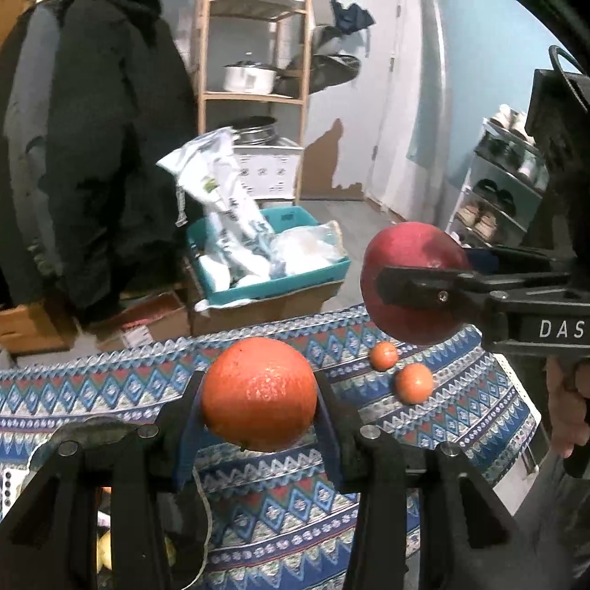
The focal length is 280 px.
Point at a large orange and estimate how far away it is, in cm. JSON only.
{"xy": [259, 386], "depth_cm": 9.0}
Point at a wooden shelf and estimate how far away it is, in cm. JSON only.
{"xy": [254, 98], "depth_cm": 58.9}
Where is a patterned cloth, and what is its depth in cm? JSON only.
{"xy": [32, 409], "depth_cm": 29.6}
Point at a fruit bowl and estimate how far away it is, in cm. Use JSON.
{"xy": [77, 429], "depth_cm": 27.6}
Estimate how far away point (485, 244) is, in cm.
89.4
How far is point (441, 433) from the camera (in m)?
0.334
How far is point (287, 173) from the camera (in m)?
0.732
